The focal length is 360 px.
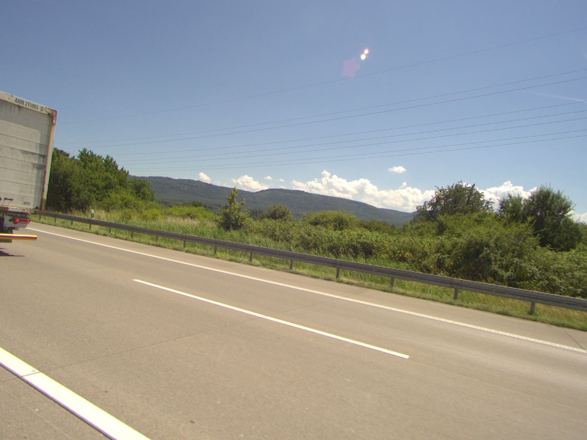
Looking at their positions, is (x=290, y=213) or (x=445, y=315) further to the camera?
(x=290, y=213)

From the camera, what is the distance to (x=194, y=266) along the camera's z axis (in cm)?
1198

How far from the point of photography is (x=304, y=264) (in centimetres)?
1735

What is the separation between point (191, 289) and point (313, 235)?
1606 centimetres

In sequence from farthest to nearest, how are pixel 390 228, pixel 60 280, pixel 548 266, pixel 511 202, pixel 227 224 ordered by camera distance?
pixel 390 228 → pixel 511 202 → pixel 227 224 → pixel 548 266 → pixel 60 280

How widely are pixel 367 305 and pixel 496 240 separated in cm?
1302

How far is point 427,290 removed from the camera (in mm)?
14502

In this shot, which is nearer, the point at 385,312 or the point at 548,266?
the point at 385,312

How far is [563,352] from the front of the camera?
6.94 metres

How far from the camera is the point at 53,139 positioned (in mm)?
8394

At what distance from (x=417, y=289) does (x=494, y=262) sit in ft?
19.7

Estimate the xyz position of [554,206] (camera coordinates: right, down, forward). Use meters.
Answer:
(19.90, -1.00, 28.96)

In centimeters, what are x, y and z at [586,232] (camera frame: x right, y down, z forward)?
(2332, 98, 3026)

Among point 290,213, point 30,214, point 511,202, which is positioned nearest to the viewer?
point 30,214

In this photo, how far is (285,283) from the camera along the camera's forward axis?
1093 cm

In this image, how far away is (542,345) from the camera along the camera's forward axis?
7.17 meters

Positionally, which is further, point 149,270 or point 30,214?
point 149,270

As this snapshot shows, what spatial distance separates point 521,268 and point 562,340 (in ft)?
34.8

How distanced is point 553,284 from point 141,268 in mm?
17463

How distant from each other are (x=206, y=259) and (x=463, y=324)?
981 cm

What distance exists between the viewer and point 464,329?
25.3 feet

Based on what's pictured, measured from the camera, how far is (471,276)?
59.8 ft

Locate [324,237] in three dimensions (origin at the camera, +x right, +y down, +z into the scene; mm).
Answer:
(1979, 1085, 23863)
